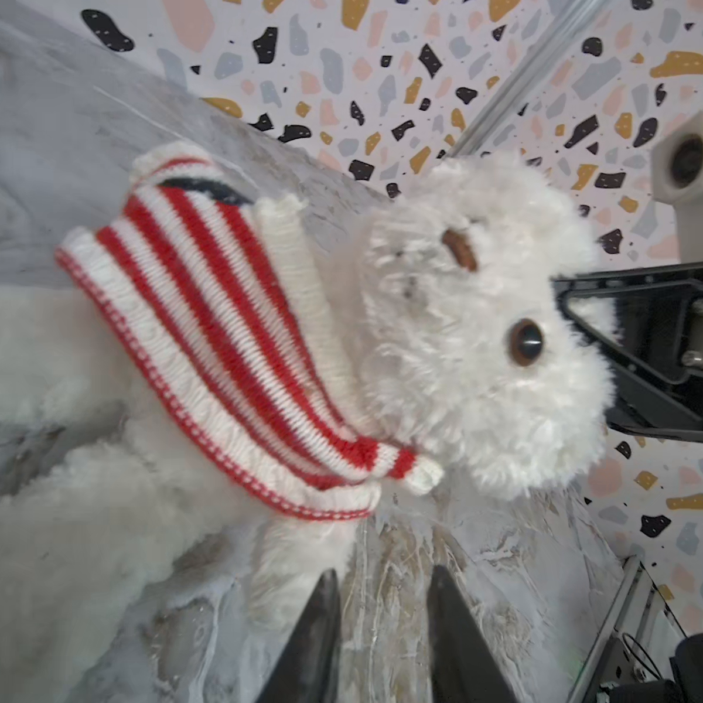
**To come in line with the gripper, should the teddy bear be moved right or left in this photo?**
Right.

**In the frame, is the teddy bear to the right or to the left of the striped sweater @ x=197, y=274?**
Right.

